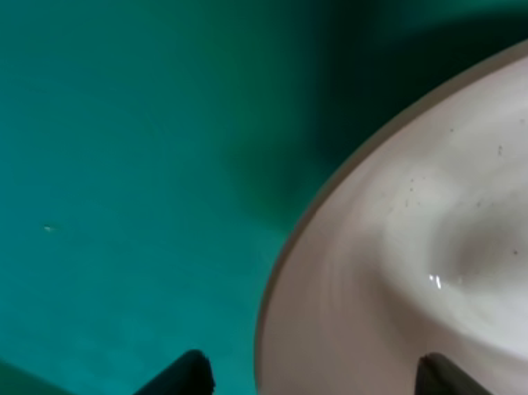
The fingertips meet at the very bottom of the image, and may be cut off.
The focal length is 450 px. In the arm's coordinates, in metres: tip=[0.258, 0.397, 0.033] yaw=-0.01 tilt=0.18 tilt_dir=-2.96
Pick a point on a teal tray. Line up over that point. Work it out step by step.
Teal tray: at (124, 117)
Where the gripper would land: (332, 287)
Offset right in the image ≈ -0.054 m
Offset up in the image ≈ 0.044 m
Image right, in the arm's axes = (cos(yaw), sin(yaw)) = (cos(-0.01), sin(-0.01)) = (1.000, -0.010)
Image up, in the arm's axes = (-sin(yaw), cos(yaw)) = (0.010, 1.000)
Move = offset right × image right + offset up × image up = -0.054 × (1.000, -0.010) + 0.044 × (0.010, 1.000) = (-0.054, 0.045) m
Target = tip + move = (0.258, 0.397) + (-0.054, 0.045) = (0.204, 0.442) m
Length of the move = √((-0.054)² + 0.045²) = 0.070 m
Already lined up (within 0.02 m)? 0.070 ≥ 0.02, so no
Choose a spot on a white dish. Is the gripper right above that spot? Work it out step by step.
White dish: at (527, 239)
Where the gripper would land: (332, 287)
Offset right in the image ≈ 0.046 m
Offset up in the image ≈ 0.020 m
Image right, in the arm's axes = (cos(yaw), sin(yaw)) = (cos(-0.01), sin(-0.01)) = (1.000, -0.010)
Image up, in the arm's axes = (-sin(yaw), cos(yaw)) = (0.010, 1.000)
Move = offset right × image right + offset up × image up = 0.046 × (1.000, -0.010) + 0.020 × (0.010, 1.000) = (0.046, 0.020) m
Target = tip + move = (0.258, 0.397) + (0.046, 0.020) = (0.304, 0.417) m
Length of the move = √(0.046² + 0.020²) = 0.050 m
Lined up (within 0.02 m)? 0.050 ≥ 0.02, so no
